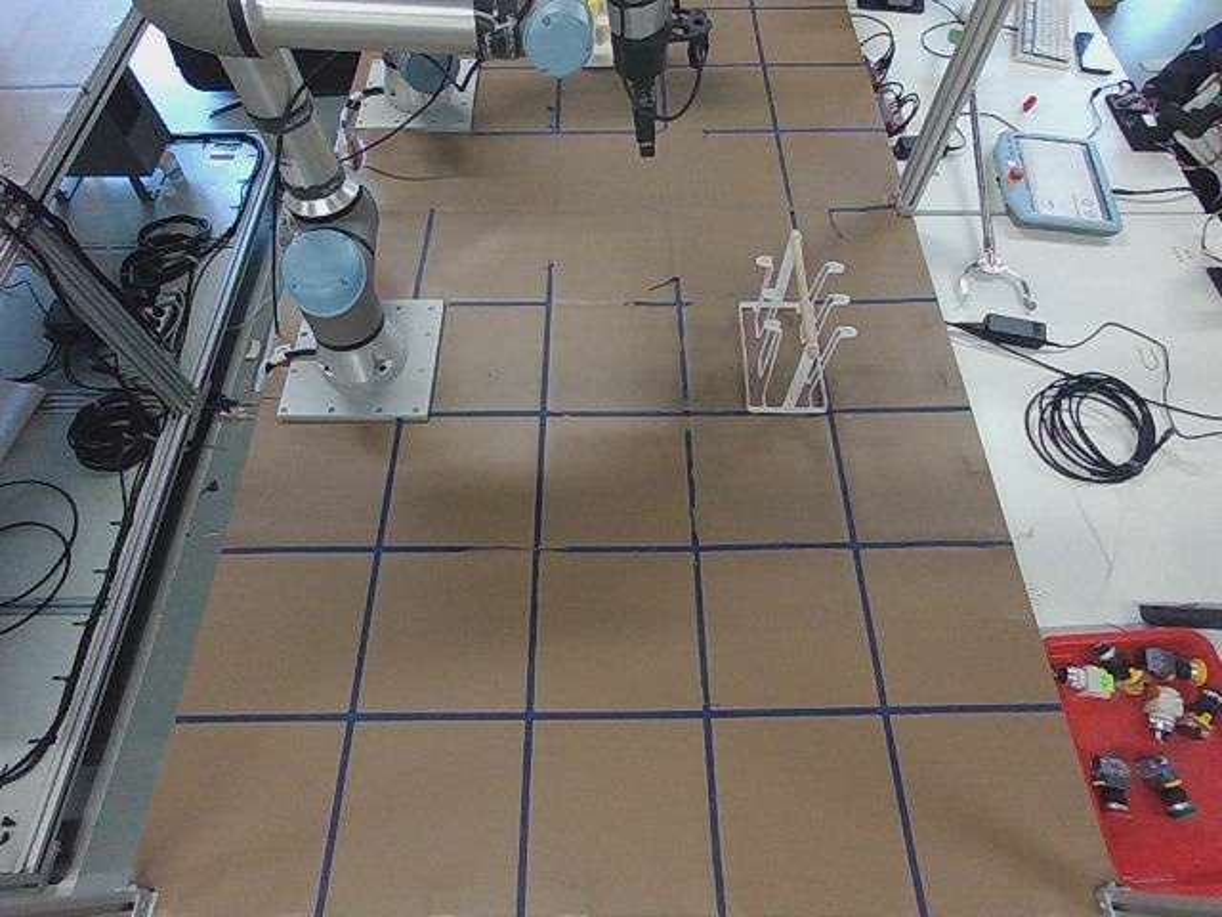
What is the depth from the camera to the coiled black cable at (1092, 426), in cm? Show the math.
Physical size ≈ 21.2 cm
Edges: (1028, 426), (1156, 426)
Size in the image = 1156 − 1028 = 128 px
Focal length ≈ 700 px
Depth = focal length × physical size / size in the image = 700 × 21.2 / 128 = 115.9 cm
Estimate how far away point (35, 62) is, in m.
1.633
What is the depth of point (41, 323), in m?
2.093
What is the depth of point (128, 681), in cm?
176.1
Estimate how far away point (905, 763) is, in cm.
90.9
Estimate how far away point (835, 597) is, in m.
1.023
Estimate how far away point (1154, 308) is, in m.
1.374
